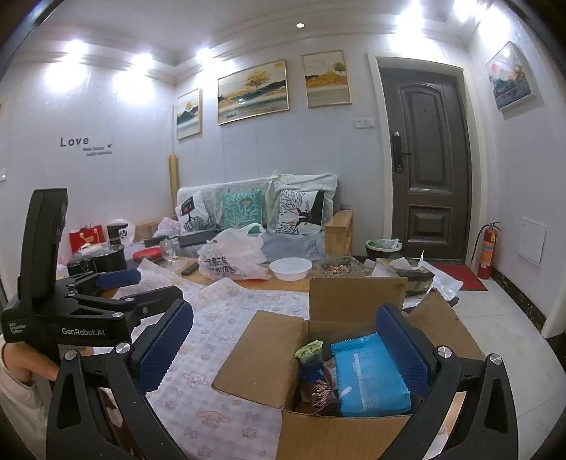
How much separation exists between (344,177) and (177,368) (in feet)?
5.793

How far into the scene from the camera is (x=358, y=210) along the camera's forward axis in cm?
176.7

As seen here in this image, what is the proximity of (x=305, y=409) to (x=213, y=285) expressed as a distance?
1.512 feet

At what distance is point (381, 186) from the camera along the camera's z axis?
165.5 centimetres

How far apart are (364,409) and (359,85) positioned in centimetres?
209.0

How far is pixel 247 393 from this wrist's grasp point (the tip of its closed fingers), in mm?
123

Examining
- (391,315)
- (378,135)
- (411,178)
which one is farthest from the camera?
(411,178)

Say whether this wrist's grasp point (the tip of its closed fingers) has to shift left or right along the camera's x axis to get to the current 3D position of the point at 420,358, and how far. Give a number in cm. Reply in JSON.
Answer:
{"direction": "right", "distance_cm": 5.2}

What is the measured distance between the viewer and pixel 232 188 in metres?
1.983

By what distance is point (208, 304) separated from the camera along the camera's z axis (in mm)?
561

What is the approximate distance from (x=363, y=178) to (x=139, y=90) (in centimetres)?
254.5

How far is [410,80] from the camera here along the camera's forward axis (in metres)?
1.409

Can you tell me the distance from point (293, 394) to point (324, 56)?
228.2cm

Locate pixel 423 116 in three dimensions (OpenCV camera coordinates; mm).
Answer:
(1340, -1186, 1494)

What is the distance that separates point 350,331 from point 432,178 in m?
2.027

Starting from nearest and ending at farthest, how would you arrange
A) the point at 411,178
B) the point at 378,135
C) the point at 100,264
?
the point at 100,264
the point at 378,135
the point at 411,178

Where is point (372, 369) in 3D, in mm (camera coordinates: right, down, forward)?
(88, 125, 173)

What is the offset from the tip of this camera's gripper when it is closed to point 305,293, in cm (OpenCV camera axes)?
(6.4, 10.9, 46.3)

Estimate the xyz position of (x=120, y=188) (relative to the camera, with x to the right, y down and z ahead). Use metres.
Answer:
(-1.596, -0.525, 1.674)

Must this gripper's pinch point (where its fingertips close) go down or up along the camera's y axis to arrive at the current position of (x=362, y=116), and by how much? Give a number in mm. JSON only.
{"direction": "up", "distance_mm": 1093}

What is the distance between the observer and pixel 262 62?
165.8cm

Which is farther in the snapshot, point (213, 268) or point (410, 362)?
point (213, 268)

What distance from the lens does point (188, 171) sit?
7.450ft

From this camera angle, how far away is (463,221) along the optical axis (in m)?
1.602

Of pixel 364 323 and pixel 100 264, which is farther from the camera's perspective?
pixel 100 264

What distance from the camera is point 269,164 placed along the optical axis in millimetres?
1930

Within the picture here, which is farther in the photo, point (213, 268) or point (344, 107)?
point (344, 107)
